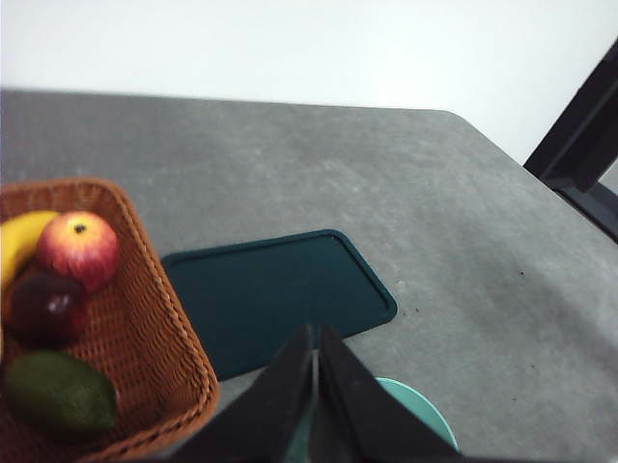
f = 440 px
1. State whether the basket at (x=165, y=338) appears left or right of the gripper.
left
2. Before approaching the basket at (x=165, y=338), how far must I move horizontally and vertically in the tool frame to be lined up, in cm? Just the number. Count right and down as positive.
[-13.2, 14.9]
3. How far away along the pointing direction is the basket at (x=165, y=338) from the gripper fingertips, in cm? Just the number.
22.0
